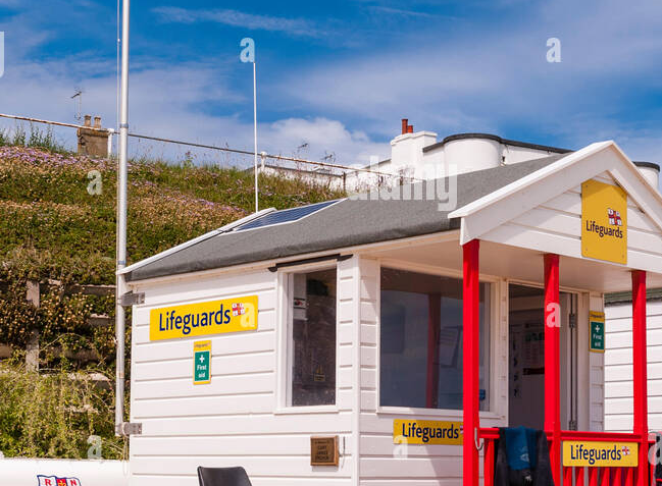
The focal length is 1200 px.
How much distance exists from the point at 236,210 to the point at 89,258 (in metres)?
5.47

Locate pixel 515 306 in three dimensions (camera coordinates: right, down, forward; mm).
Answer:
(1506, 517, 9699)

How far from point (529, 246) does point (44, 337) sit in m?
9.31

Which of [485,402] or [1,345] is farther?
[1,345]

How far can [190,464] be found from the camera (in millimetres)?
9655

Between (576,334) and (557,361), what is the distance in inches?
101

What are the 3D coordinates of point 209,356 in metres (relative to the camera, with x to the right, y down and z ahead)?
(-0.95, 0.89, 9.53)

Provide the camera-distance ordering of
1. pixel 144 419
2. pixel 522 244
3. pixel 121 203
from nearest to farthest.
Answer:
pixel 522 244
pixel 144 419
pixel 121 203

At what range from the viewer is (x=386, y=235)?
26.0 feet

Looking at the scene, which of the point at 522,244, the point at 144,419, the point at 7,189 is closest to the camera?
the point at 522,244

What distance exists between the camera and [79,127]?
23.9m

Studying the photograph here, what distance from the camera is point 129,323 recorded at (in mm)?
16247

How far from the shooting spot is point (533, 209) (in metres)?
7.99

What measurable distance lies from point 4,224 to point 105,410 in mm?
4256

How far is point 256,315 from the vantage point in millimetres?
9070

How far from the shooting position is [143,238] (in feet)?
62.5

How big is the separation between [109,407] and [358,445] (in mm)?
7651

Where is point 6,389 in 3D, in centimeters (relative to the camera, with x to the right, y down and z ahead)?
(-384, 174, 1449)

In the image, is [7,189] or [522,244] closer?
[522,244]

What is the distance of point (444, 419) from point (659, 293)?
3.47 m

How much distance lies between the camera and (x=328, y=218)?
9.38 m

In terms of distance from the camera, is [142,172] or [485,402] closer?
[485,402]

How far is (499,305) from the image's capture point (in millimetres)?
9186
